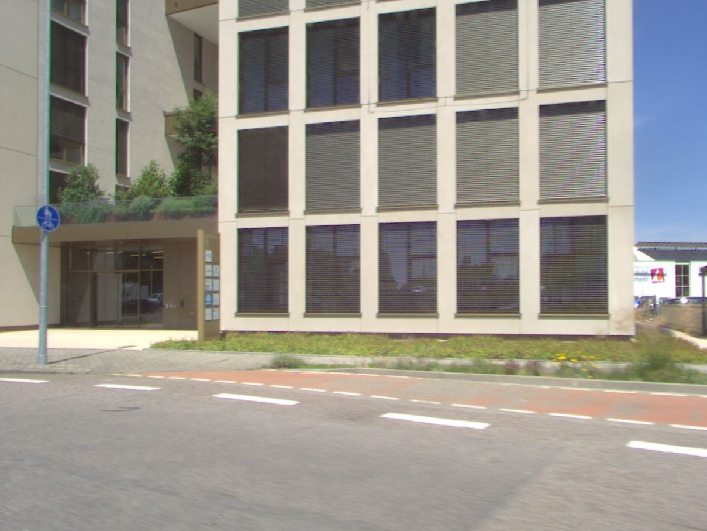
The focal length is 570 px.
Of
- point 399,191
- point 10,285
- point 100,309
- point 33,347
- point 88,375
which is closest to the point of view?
point 88,375

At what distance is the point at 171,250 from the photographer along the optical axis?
89.3 ft

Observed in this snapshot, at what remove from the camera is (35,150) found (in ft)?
92.1

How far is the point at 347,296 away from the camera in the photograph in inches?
799

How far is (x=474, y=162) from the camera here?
62.4 ft

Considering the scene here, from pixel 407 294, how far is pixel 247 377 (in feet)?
31.9

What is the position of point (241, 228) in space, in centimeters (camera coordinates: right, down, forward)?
(-411, -131, 2172)

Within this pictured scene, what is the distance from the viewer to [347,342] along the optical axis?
16745mm

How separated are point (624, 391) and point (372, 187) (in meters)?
12.9

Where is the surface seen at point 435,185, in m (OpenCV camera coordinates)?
(2.81, -2.61, 19.43)

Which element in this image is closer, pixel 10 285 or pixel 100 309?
pixel 10 285

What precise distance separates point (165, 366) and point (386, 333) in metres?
8.22

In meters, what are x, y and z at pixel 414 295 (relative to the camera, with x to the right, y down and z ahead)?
(2.12, 1.01, 19.62)

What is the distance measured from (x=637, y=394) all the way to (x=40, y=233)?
26071 mm

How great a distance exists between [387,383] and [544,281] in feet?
33.9

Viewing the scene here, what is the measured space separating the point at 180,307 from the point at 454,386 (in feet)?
65.8

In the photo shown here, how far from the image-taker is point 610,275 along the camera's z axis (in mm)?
17349

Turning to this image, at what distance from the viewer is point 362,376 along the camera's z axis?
35.3 feet

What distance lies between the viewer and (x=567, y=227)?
18057 mm

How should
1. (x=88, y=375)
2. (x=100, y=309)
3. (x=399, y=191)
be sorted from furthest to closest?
(x=100, y=309) > (x=399, y=191) > (x=88, y=375)

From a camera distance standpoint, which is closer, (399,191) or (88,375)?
(88,375)

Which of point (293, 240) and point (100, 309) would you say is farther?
point (100, 309)

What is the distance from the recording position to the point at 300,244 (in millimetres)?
20707
